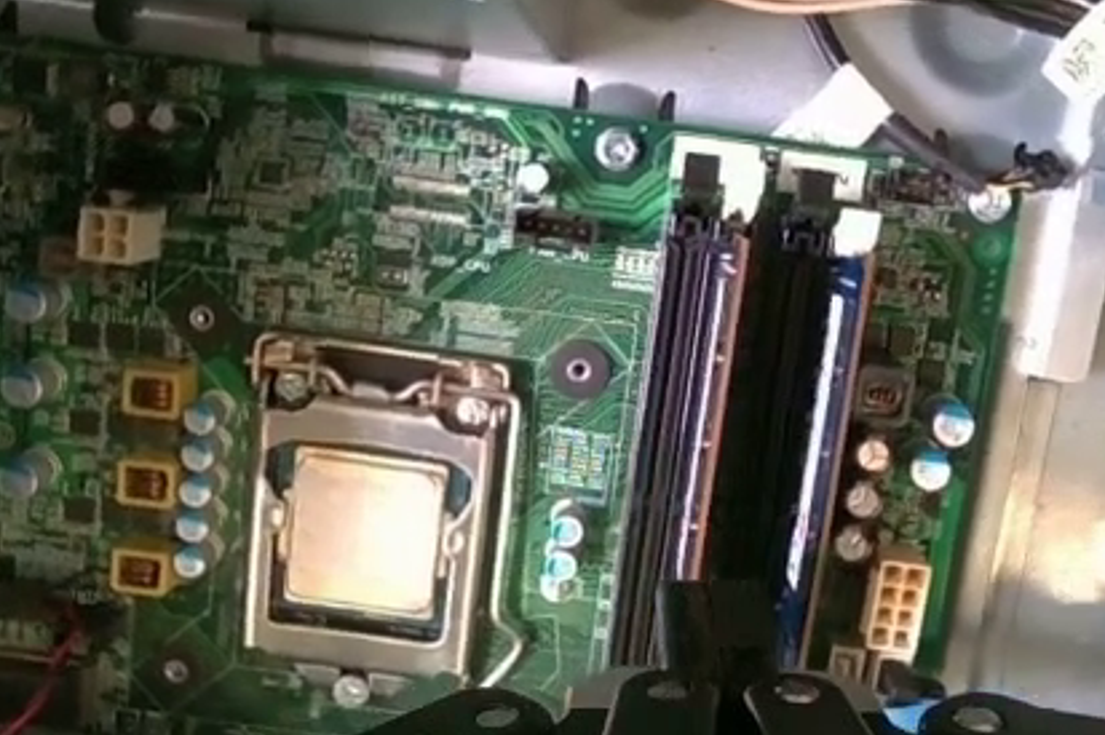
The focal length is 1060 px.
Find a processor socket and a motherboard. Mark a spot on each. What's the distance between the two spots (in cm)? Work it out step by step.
Processor socket: at (391, 442), depth ≈ 20.6 cm
Motherboard: at (255, 410), depth ≈ 20.8 cm
Gap across the image ≈ 2.8 cm
Depth gap = 20.8 − 20.6 = 0.2 cm
Distance = √(gap across the image² + depth gap²) = √(2.8² + 0.2²) = 2.8 cm
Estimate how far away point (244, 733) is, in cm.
22.1
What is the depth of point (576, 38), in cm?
20.8
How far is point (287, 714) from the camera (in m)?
0.221
